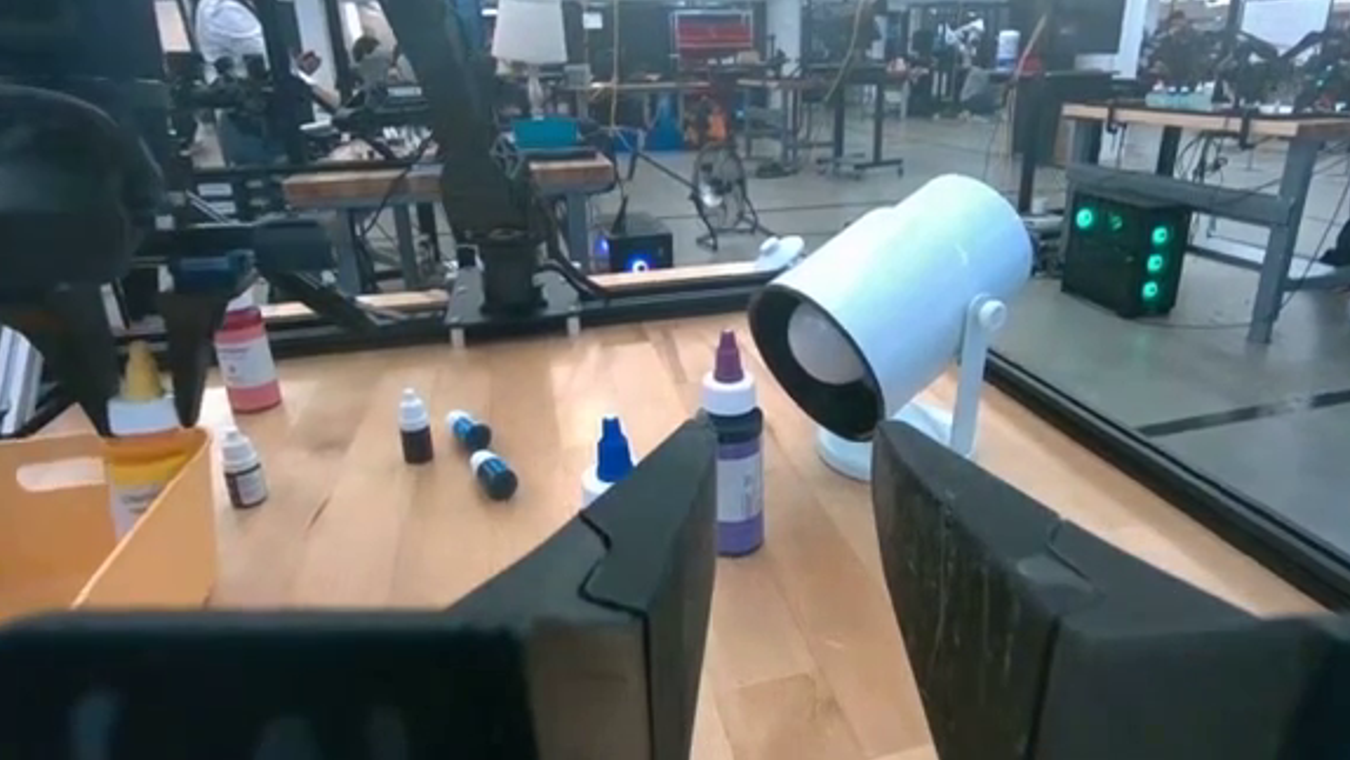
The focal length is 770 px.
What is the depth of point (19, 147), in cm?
26.7
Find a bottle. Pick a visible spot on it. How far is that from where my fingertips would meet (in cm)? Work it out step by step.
Where the fingertips would meet: pixel (809, 469), depth ~ 10.9 cm
Bottle: pixel (727, 394), depth ~ 37.4 cm
Ahead = object depth - fingertip depth = 37.4 - 10.9 = 26.5 cm
Right of the fingertips ~ -1.4 cm
Down from the fingertips ~ 0.8 cm
Distance = sqrt(ahead**2 + right**2 + down**2) = sqrt(26.5**2 + (-1.4)**2 + 0.8**2) = 26.5 cm
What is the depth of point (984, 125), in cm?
413.8
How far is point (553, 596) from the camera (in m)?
0.060
